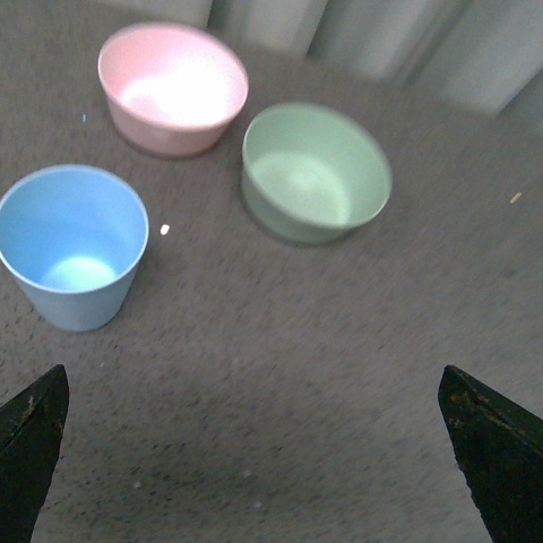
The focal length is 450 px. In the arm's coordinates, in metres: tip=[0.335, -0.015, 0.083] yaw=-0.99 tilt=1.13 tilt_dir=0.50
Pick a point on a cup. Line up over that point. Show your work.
Cup: at (70, 229)
Spot straight below the gripper: (157, 498)
Offset right in the image ≈ -0.070 m
Offset up in the image ≈ 0.140 m
Image right, in the arm's axes = (cos(yaw), sin(yaw)) = (cos(-0.99), sin(-0.99)) = (0.549, -0.836)
Image up, in the arm's axes = (-sin(yaw), cos(yaw)) = (0.836, 0.549)
Move = offset right * image right + offset up * image up = -0.070 * (0.549, -0.836) + 0.140 * (0.836, 0.549) = (0.079, 0.135) m
Goal = tip + move = (0.335, -0.015) + (0.079, 0.135) = (0.414, 0.120) m
Distance to move = sqrt(0.079^2 + 0.135^2) = 0.156 m
Lined up already (within 0.02 m)? 0.156 >= 0.02, so no
